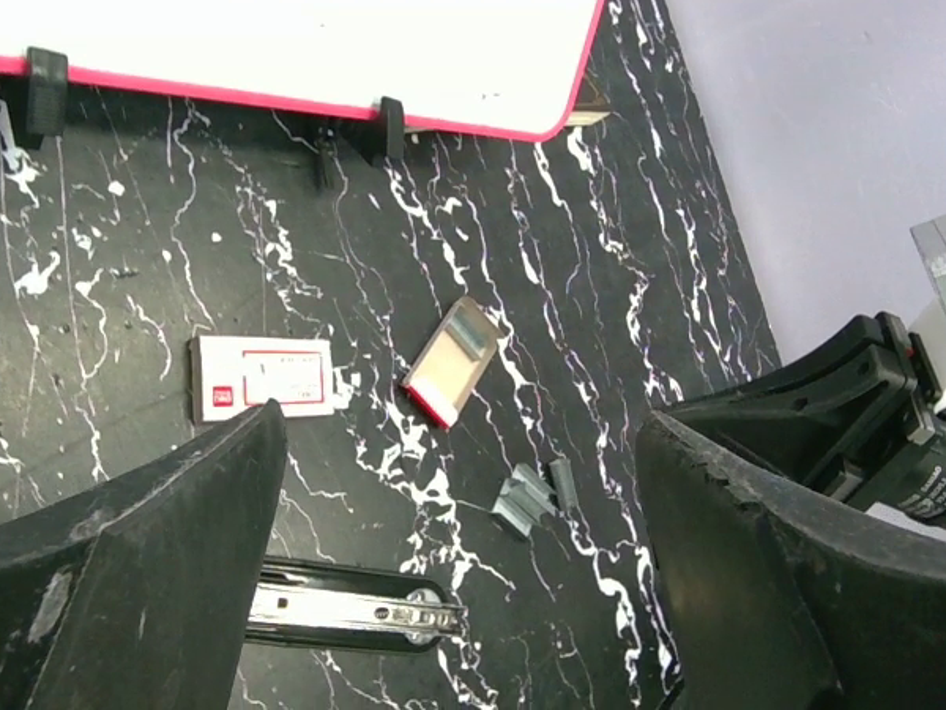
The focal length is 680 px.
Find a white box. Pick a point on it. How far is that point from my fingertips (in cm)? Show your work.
Where the fingertips would meet: at (454, 419), depth ≈ 14.9 cm
White box: at (253, 369), depth ≈ 32.4 cm
Ahead = object depth - fingertip depth = 32.4 - 14.9 = 17.5 cm
Right of the fingertips ≈ -9.8 cm
Down from the fingertips ≈ -0.2 cm
Straight-line distance = √(ahead² + right² + down²) = √(17.5² + (-9.8)² + (-0.2)²) = 20.1 cm
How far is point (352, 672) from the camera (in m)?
0.34
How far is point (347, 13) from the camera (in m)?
0.32
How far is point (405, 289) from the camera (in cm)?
41.0
